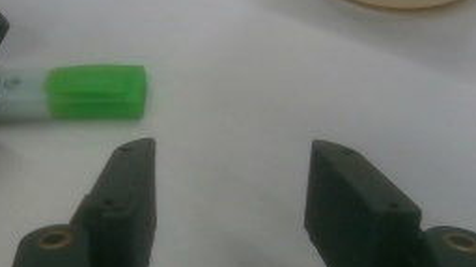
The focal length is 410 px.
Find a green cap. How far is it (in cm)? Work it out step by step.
Position in the image: (96, 90)
Opposite edges: (45, 91), (144, 91)
Size in pixels = 144 - 45 = 99 px
Actual size: about 4.2 cm
Distance = focal length * actual size / size in pixels = 410 * 4.2 / 99 = 17.4 cm
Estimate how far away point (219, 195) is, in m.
0.155
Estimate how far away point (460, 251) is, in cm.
6.6
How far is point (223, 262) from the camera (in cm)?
14.0
